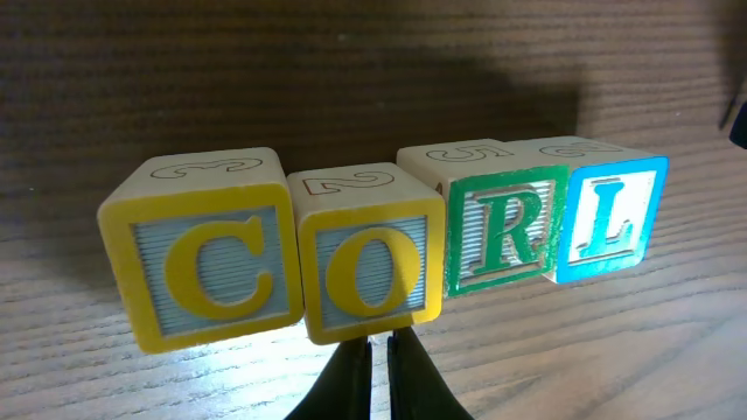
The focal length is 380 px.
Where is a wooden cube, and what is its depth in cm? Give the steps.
Pixel: (195, 217)
Edges: (112, 264), (294, 227)
Apparent size = sqrt((294 - 112)^2 + (264 - 227)^2) = 186 px
Physical size ≈ 2.9 cm
Depth = focal length * physical size / apparent size = 380 * 2.9 / 186 = 5.9 cm
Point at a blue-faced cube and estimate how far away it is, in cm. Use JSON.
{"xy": [619, 174], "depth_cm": 8.7}
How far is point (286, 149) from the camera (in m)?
0.09
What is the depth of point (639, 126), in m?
0.12
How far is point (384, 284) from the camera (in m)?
0.07
